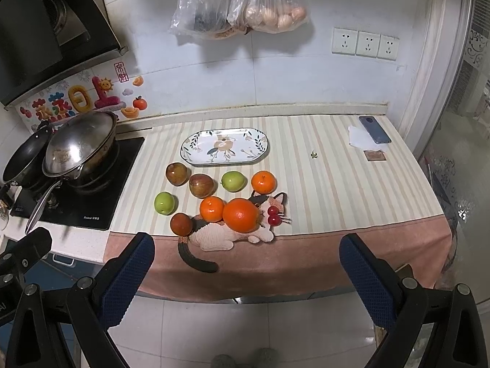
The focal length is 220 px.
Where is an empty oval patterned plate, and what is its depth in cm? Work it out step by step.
Pixel: (193, 156)
Opposite edges: (180, 149), (270, 145)
Size in the image = sqrt((270 - 180)**2 + (149 - 145)**2) = 90 px
True size ~ 28.8 cm
Depth = focal length * true size / size in the image = 220 * 28.8 / 90 = 70.4 cm
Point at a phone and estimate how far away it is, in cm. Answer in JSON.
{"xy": [375, 134], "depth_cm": 71.0}
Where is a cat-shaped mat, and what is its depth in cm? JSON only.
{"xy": [219, 236], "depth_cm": 52.0}
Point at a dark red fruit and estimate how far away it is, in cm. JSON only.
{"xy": [181, 224], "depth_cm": 50.6}
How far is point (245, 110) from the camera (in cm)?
81.3
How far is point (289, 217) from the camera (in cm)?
54.1
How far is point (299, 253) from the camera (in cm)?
47.3
